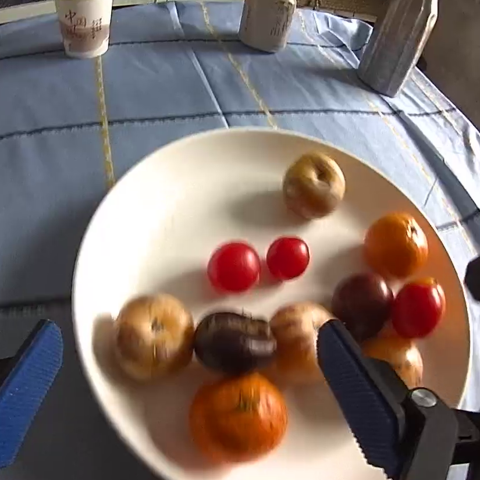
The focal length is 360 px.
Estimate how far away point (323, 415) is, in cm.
17.2
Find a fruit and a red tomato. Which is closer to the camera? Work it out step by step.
Fruit: at (237, 417), depth ≈ 13.5 cm
Red tomato: at (234, 267), depth ≈ 19.3 cm
Depths: 13.5 < 19.3
Closer to the camera: fruit
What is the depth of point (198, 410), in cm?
14.3
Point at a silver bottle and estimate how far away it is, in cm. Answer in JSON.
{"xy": [405, 26], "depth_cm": 32.7}
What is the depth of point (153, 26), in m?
0.426
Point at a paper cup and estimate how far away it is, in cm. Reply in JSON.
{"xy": [82, 2], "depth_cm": 30.8}
